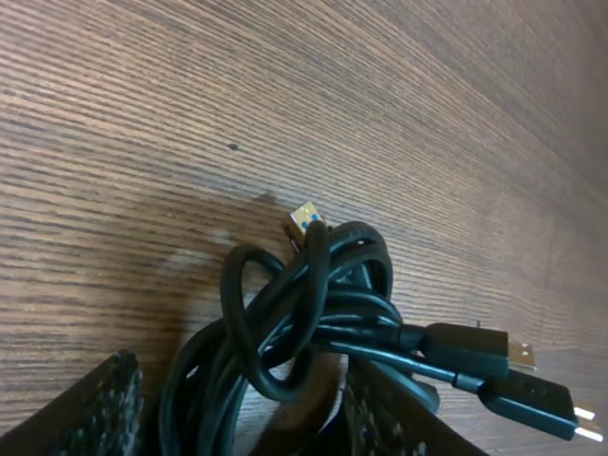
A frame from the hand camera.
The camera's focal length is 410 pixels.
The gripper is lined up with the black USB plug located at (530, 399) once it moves three inches to the right and one inch down.
